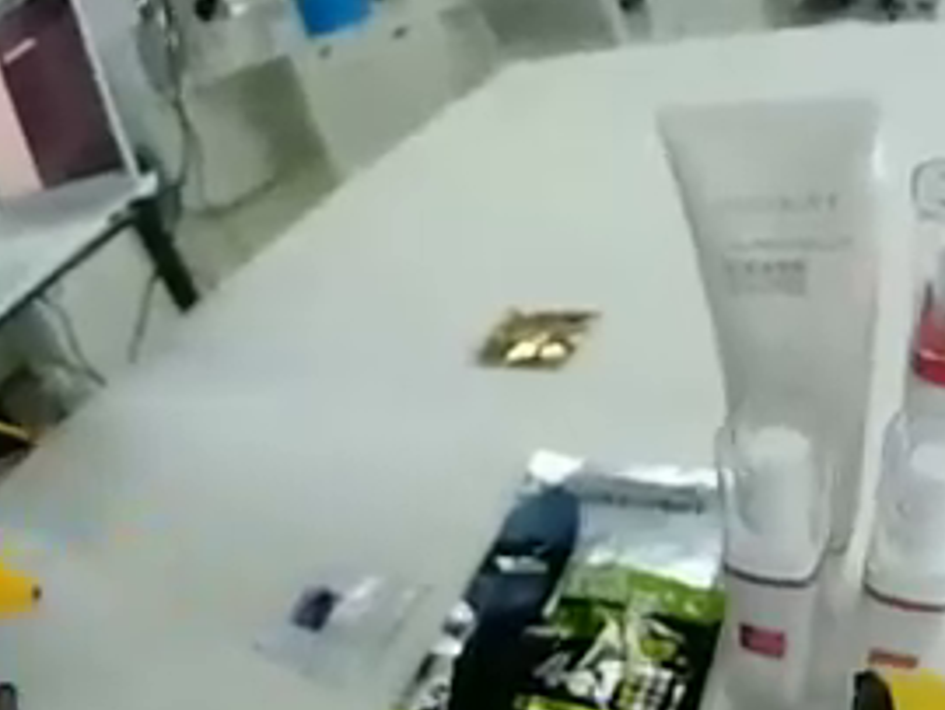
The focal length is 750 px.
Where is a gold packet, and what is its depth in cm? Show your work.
Pixel: (537, 337)
Opposite edges: (484, 339), (582, 339)
Span in the image = 582 − 484 = 98 px
True span ≈ 6.5 cm
Distance = focal length × true span ÷ span in the image = 750 × 6.5 ÷ 98 = 49.7 cm
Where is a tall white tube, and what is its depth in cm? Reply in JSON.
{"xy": [778, 309], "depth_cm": 18.7}
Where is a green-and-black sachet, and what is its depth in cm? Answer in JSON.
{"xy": [579, 641], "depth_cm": 26.8}
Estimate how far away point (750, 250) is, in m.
0.183
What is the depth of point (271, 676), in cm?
30.7
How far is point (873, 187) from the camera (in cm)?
16.1
